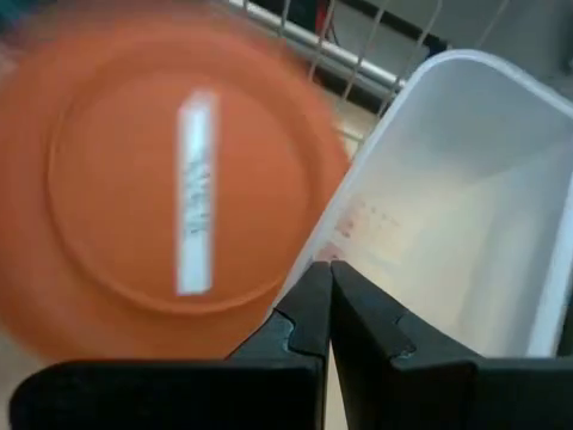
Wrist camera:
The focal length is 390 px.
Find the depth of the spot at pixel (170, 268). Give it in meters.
About 0.172 m
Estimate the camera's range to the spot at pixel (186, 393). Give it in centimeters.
About 3.5 cm
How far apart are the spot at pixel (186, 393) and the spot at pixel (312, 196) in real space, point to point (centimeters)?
About 16.9 cm
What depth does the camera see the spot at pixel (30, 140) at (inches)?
About 6.6 in
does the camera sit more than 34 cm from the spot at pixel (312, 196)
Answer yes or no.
No
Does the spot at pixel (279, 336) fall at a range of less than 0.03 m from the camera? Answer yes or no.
No
